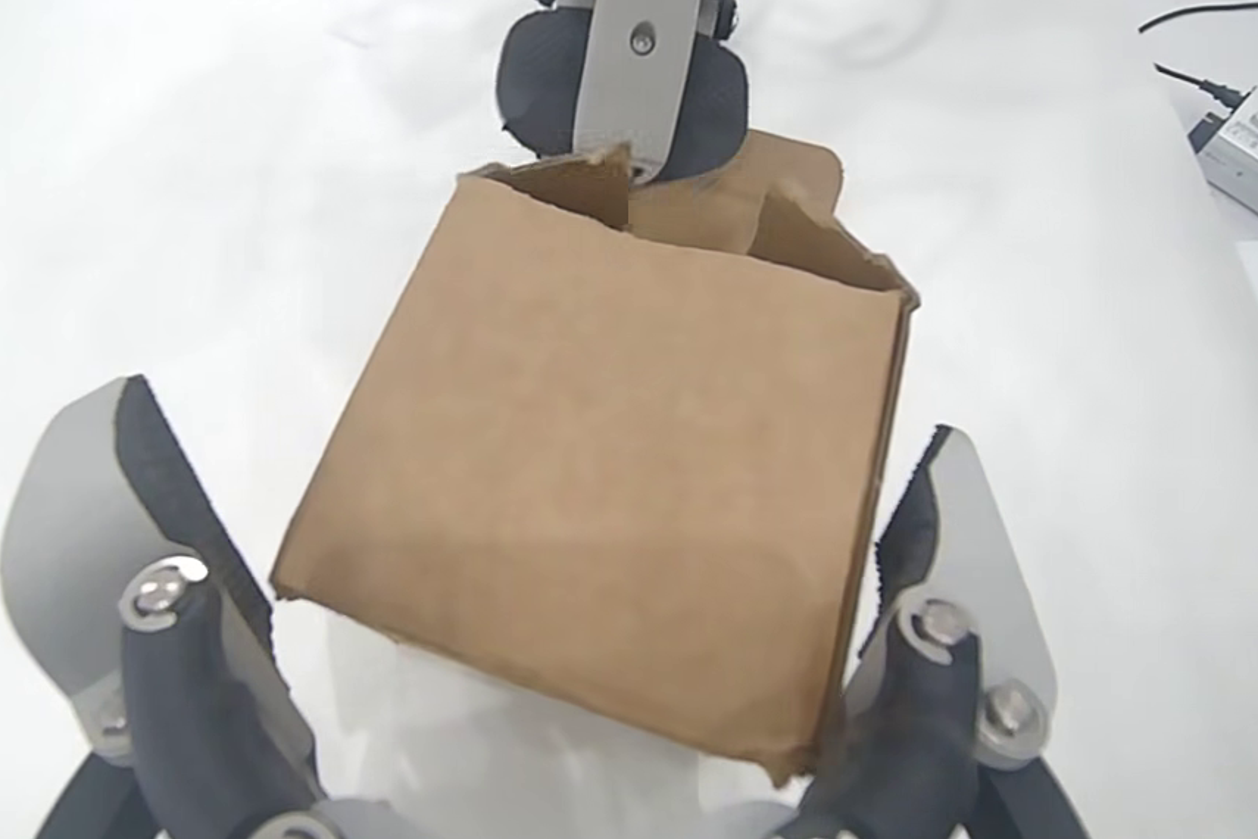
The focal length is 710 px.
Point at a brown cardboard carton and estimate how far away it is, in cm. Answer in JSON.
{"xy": [608, 451], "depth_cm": 10.7}
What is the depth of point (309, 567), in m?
0.10
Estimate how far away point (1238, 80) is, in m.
1.00
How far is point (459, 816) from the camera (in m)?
0.16
